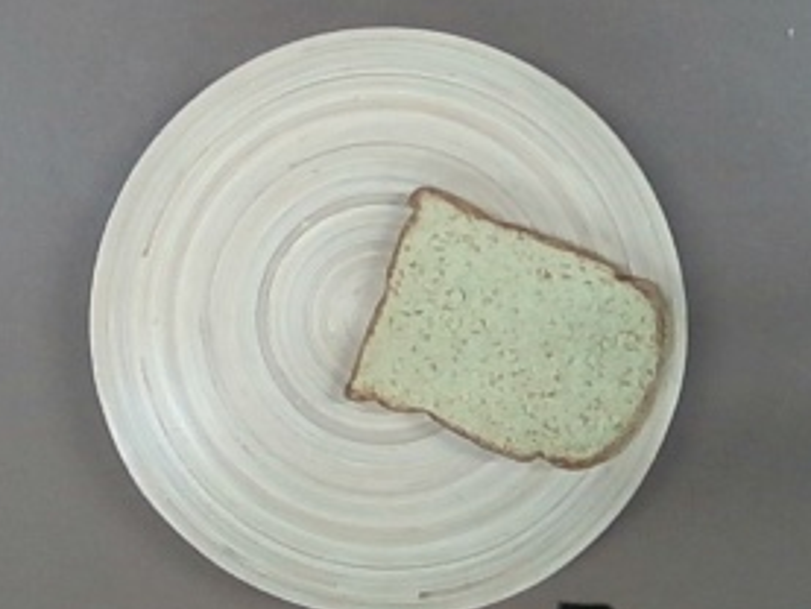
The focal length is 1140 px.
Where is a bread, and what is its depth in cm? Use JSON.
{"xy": [505, 332], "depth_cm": 57.4}
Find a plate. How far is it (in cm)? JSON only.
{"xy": [253, 229], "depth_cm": 60.4}
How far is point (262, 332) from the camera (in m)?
0.61
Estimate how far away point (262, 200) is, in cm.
60.2
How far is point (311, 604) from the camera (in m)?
0.61
